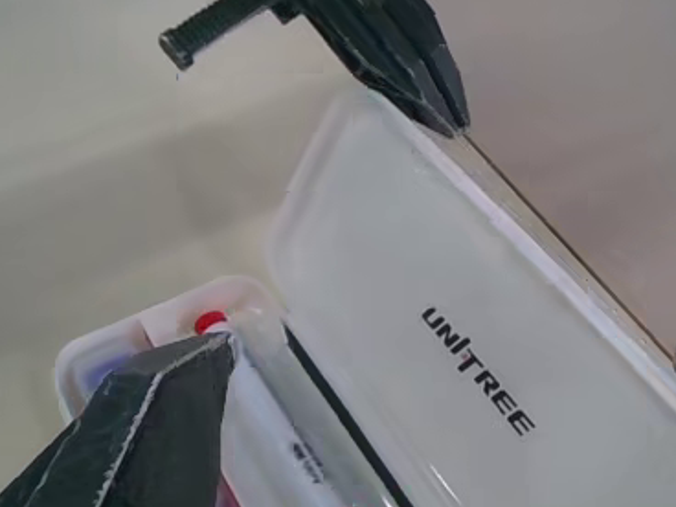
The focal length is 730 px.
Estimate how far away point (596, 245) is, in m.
0.338
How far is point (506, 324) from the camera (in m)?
0.226
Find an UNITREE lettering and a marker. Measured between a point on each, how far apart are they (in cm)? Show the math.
UNITREE lettering: pixel (458, 344), depth ≈ 24.0 cm
Marker: pixel (294, 461), depth ≈ 25.6 cm
Gap across the image ≈ 7.1 cm
Depth gap = 25.6 − 24.0 = 1.6 cm
Straight-line distance = √(gap across the image² + depth gap²) = √(7.1² + 1.6²) = 7.3 cm
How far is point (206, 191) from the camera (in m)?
0.338
